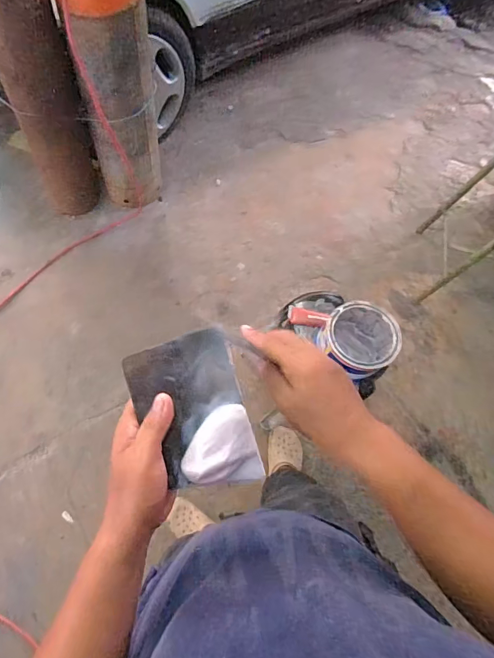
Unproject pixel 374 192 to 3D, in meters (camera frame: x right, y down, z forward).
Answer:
(0.506, -0.570, 1.809)

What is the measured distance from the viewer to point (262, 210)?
5.752 ft

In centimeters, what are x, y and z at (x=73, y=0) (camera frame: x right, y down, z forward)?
(-45.7, -86.0, 99.7)

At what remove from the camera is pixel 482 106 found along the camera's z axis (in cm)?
239.7

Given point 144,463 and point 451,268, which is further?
point 451,268

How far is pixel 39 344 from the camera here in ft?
4.894

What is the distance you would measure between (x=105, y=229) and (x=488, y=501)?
1.775 meters

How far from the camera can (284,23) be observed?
1.848 meters

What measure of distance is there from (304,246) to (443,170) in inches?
33.79

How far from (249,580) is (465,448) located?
4.861 ft

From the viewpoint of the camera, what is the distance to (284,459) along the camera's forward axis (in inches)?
56.10

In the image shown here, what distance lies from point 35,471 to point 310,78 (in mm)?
2103

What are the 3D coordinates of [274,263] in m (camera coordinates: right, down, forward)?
(0.097, -0.284, 1.784)

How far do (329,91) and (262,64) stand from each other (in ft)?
1.124

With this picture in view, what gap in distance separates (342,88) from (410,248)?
888mm

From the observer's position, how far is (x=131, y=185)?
1608mm

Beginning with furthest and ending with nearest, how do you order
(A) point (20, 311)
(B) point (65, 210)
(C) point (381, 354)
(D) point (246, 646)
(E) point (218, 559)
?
(B) point (65, 210), (A) point (20, 311), (C) point (381, 354), (E) point (218, 559), (D) point (246, 646)

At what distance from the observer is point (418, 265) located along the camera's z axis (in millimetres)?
1736

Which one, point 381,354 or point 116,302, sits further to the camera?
point 116,302

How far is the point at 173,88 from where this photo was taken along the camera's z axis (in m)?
1.722

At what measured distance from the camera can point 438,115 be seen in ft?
7.248

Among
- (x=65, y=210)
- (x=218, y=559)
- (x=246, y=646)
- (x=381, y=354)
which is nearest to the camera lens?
(x=246, y=646)

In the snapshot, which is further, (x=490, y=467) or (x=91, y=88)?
(x=490, y=467)
